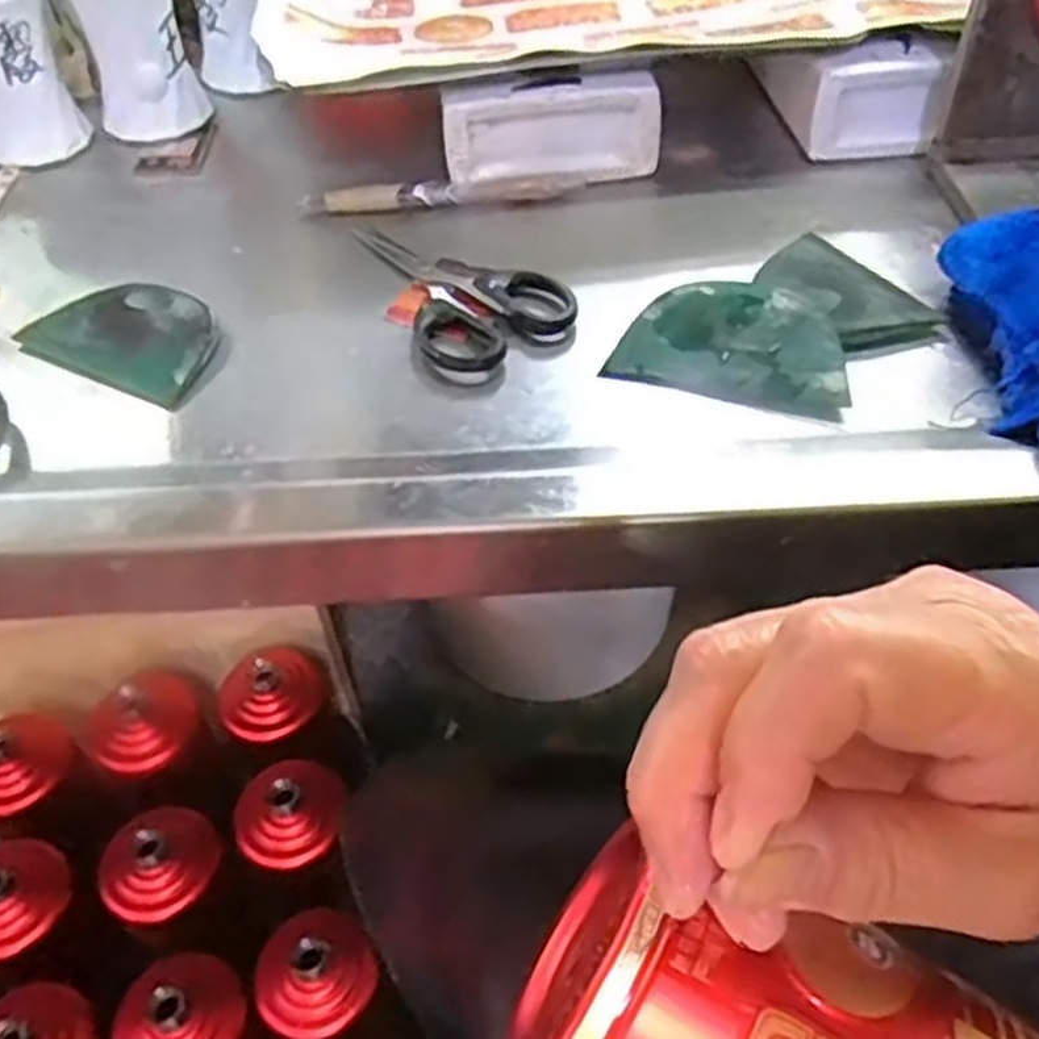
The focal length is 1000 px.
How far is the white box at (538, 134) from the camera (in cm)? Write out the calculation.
Edges: (443, 138), (661, 124)
Actual size ≈ 11.1 cm
Apparent size = sqrt((661 - 443)^2 + (138 - 124)^2) = 218 px
Distance = focal length * actual size / apparent size = 1000 * 11.1 / 218 = 50.9 cm
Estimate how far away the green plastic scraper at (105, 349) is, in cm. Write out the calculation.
Edges: (16, 333), (186, 400)
Actual size ≈ 8.0 cm
Apparent size = sqrt((186 - 16)^2 + (400 - 333)^2) = 183 px
Distance = focal length * actual size / apparent size = 1000 * 8.0 / 183 = 43.7 cm
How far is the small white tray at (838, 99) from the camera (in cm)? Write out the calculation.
Edges: (752, 71), (954, 45)
Actual size ≈ 10.6 cm
Apparent size = sqrt((954 - 752)^2 + (71 - 45)^2) = 204 px
Distance = focal length * actual size / apparent size = 1000 * 10.6 / 204 = 52.0 cm
